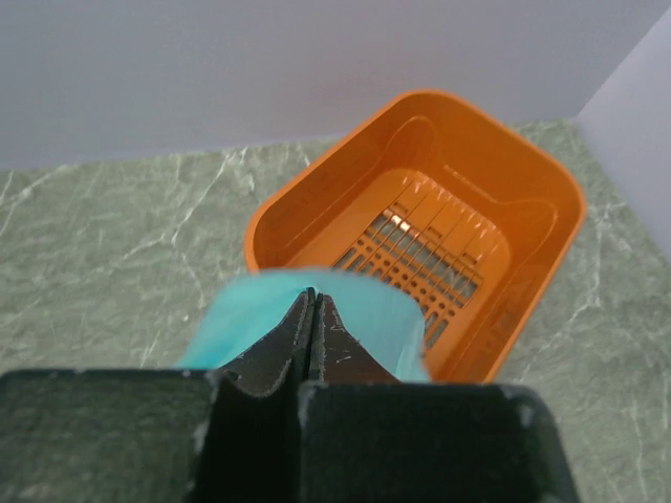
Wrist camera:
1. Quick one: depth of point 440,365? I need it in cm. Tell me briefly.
The distance from the camera to point 440,365 is 52 centimeters.
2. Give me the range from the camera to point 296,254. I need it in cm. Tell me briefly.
Along the camera's viewing axis, point 296,254 is 55 centimeters out.
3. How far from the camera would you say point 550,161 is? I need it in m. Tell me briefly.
From the lens, point 550,161 is about 0.51 meters away.
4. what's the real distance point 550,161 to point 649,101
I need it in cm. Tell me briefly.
The direct distance between point 550,161 and point 649,101 works out to 37 centimeters.
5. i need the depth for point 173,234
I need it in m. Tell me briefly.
Point 173,234 is at a depth of 0.57 meters.
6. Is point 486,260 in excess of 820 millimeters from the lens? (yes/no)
no
